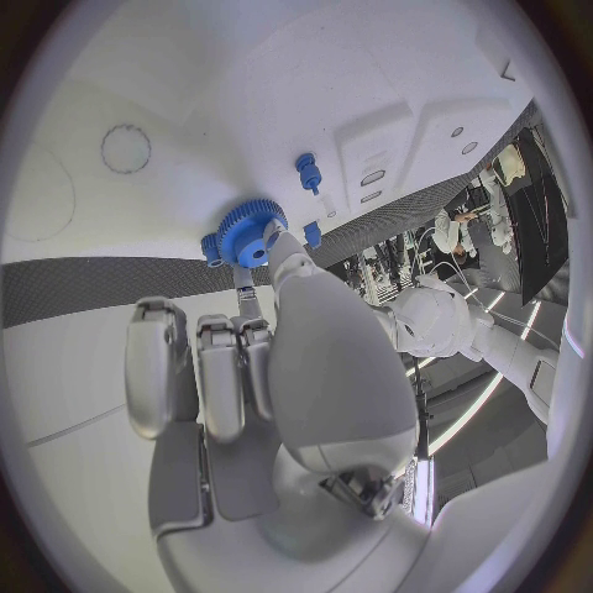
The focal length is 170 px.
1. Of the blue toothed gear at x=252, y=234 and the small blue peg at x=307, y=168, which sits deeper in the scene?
It would be the blue toothed gear.
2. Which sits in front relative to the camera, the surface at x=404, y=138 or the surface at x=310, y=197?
The surface at x=404, y=138 is nearer the lens.
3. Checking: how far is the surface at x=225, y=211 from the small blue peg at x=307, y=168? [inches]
Looks like 2.7 inches.
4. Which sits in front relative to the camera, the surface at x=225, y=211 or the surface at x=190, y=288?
It looks like the surface at x=225, y=211 is nearer.
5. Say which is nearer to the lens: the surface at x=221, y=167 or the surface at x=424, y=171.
I'd say the surface at x=221, y=167.
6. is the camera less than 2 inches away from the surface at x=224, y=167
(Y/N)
N
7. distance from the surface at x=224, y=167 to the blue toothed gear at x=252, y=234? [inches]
Roughly 2.0 inches.
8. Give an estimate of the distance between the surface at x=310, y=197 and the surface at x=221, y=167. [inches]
approx 3.5 inches
